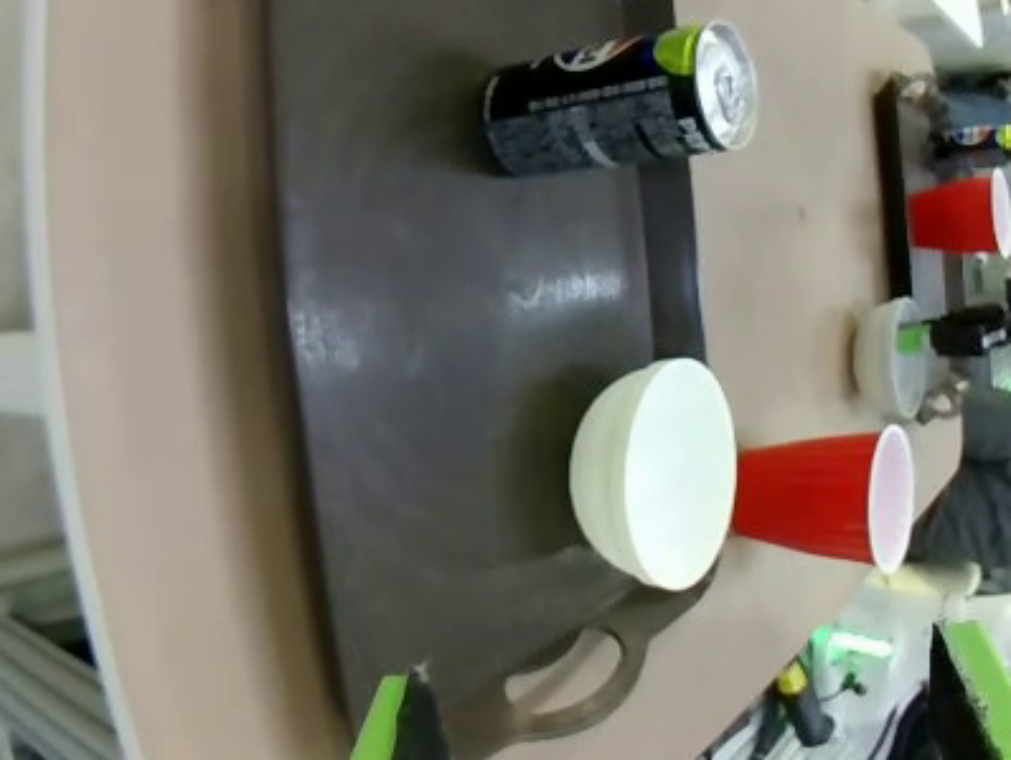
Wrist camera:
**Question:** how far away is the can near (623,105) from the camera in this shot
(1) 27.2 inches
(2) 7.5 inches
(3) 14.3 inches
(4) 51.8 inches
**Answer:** (3) 14.3 inches

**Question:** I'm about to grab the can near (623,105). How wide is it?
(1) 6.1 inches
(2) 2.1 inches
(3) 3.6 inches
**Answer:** (2) 2.1 inches

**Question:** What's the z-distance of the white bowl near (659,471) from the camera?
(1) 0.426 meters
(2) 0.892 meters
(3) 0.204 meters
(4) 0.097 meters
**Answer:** (1) 0.426 meters

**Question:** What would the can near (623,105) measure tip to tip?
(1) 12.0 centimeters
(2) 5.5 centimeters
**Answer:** (1) 12.0 centimeters

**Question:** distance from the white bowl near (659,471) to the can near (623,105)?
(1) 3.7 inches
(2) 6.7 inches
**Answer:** (2) 6.7 inches

